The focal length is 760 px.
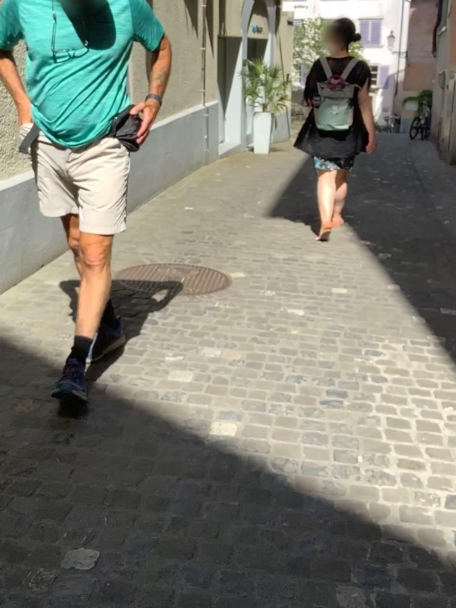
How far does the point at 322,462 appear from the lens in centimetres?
260

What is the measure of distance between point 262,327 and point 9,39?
5.82ft

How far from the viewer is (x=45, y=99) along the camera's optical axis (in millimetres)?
2796

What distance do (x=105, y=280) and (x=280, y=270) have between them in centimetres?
172

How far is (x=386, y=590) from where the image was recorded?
2008mm

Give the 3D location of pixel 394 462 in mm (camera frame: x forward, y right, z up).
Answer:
(2622, 565, -538)

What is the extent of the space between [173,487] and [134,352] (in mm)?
1104

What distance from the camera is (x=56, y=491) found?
2357mm

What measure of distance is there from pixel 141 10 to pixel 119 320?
151 centimetres

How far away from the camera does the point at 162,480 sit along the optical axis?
8.05 ft

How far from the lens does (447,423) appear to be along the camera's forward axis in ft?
9.57

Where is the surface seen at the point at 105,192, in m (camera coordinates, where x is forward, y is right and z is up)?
(3.05, -0.49, 0.45)

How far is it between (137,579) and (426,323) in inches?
94.6

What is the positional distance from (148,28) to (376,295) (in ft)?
6.94

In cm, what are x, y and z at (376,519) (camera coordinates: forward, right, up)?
(230, 44, -64)

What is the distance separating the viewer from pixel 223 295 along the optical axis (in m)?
4.25

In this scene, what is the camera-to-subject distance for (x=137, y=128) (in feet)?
9.76

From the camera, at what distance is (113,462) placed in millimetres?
2536
